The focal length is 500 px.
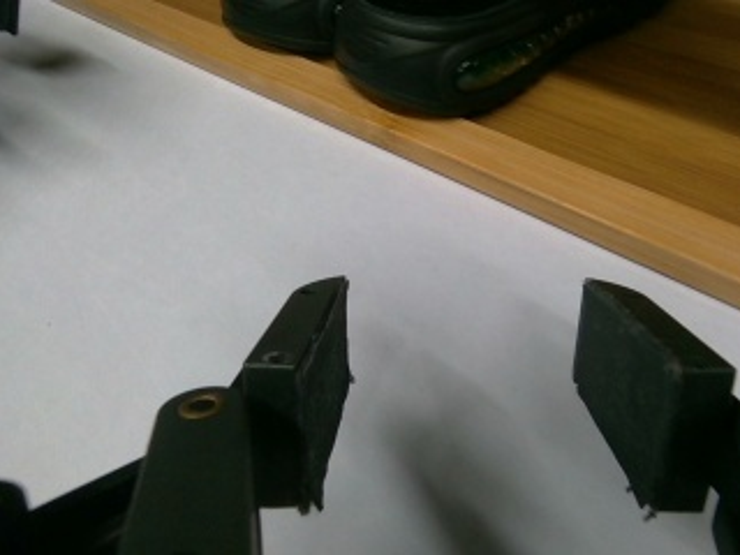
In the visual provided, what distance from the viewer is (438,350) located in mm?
134

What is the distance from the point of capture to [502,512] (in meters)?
0.108

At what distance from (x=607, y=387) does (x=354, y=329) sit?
0.074 metres

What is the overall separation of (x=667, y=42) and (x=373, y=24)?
125 mm

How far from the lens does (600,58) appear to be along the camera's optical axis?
0.195 m

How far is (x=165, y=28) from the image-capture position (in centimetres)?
24.4

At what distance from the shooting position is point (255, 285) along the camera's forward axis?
156 millimetres

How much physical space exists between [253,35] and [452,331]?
15.9 centimetres

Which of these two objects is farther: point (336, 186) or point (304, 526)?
point (336, 186)

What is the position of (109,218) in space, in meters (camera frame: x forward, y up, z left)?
(0.184, 0.021, 0.090)

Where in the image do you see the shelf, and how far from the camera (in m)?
(734,149), 0.156 m

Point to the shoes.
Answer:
(468, 45)

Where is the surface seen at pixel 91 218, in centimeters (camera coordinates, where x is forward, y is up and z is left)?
(18.5, 2.1, 9.7)

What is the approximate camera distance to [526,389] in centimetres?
12.4

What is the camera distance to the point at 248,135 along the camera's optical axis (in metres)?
0.201

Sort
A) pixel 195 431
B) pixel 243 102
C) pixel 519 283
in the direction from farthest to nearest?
pixel 243 102
pixel 519 283
pixel 195 431

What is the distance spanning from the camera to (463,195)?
0.546 ft

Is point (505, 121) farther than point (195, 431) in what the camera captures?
Yes

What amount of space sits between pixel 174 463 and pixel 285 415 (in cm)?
1.6
